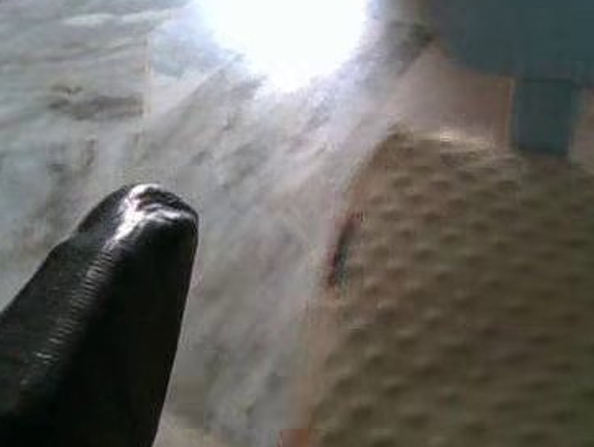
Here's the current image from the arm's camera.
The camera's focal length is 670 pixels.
camera depth of the spot at pixel (481, 400): 33.5 centimeters.
sensor-to-spot at pixel (391, 230) distance: 41.5 centimeters.
point-to-point distance the spot at pixel (391, 230)–the spot at pixel (481, 400): 12.1 centimeters.
greater camera distance (the spot at pixel (524, 183), the spot at pixel (178, 61)): The spot at pixel (178, 61).
direct distance the spot at pixel (178, 61)–the spot at pixel (194, 110): 16.8 centimeters.
nearest to cam (the spot at pixel (194, 110)|the spot at pixel (530, 332)): The spot at pixel (530, 332).
the spot at pixel (125, 133) z-depth: 119.2 centimeters.
